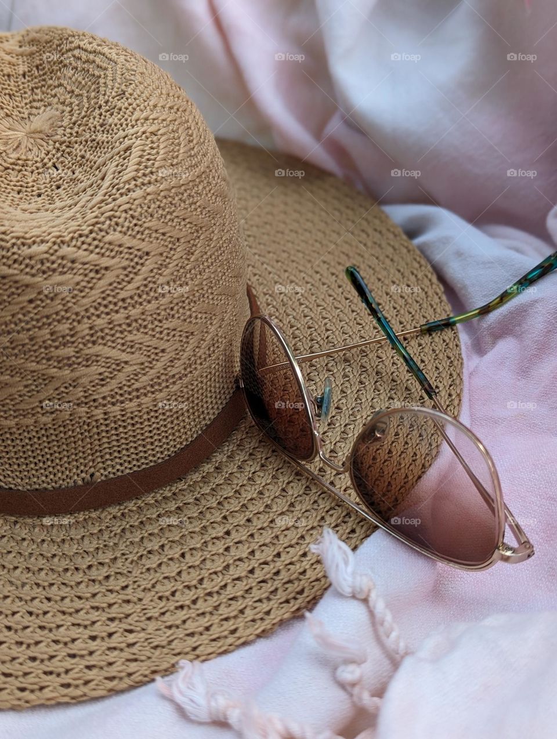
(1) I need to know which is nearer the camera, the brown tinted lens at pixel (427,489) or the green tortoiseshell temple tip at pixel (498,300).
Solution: The brown tinted lens.
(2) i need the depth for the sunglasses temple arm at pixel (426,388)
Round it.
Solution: Approximately 14 inches.
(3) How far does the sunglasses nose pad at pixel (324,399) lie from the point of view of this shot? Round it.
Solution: Approximately 13 inches.
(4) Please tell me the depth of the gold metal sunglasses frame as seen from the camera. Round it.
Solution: Approximately 12 inches.
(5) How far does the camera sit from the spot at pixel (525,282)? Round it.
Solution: Approximately 15 inches.
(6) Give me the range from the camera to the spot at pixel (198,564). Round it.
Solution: Approximately 13 inches.
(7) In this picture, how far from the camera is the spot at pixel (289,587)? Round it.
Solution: Approximately 12 inches.
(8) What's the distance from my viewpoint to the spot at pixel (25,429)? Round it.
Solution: Approximately 12 inches.
